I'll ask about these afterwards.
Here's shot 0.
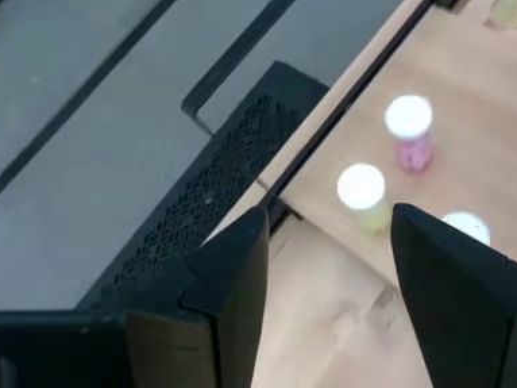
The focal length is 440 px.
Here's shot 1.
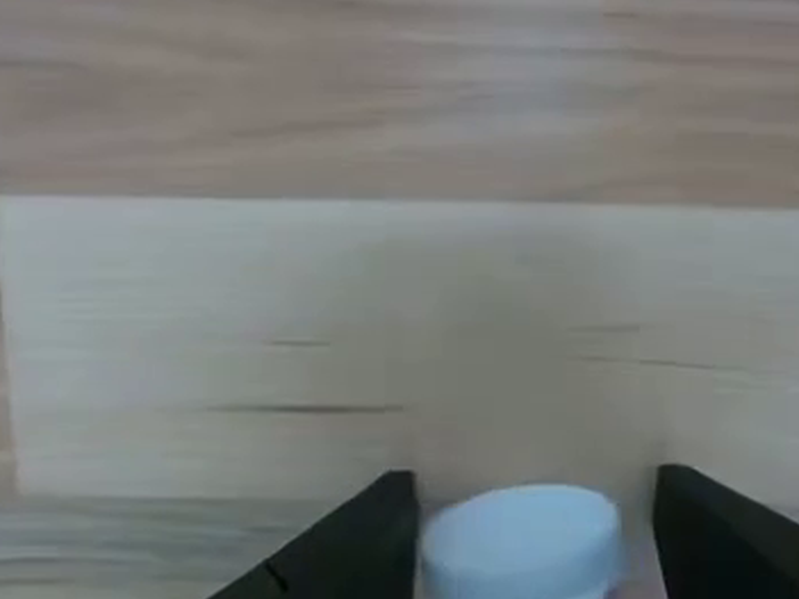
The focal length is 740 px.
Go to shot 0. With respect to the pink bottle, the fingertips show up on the left side of the frame.
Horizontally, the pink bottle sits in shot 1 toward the right.
